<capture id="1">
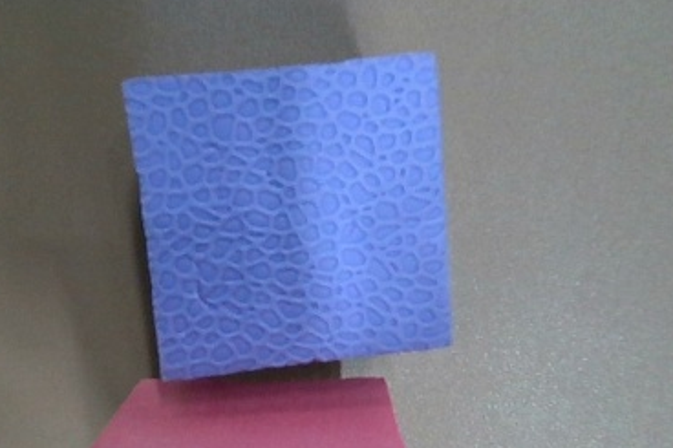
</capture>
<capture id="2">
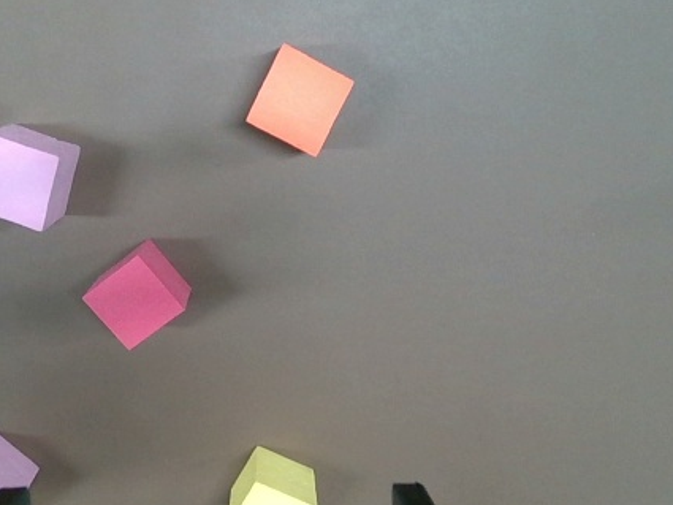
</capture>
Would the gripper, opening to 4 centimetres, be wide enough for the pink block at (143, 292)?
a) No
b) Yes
a
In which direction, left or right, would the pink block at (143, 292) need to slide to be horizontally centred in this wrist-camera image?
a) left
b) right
b
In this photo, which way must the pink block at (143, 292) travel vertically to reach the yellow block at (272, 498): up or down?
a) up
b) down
b
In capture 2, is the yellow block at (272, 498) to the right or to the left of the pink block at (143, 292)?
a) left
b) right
b
